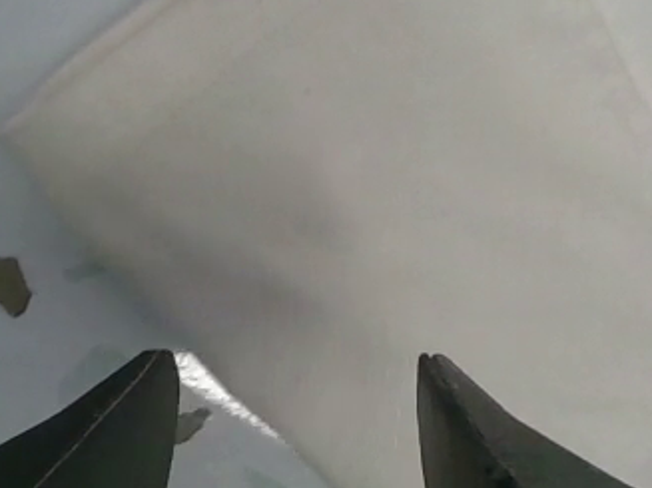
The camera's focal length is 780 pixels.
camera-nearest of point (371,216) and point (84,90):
Point (84,90)
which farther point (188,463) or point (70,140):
Point (188,463)
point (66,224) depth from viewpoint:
16.9cm
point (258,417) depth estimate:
19.2cm
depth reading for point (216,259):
18.0cm
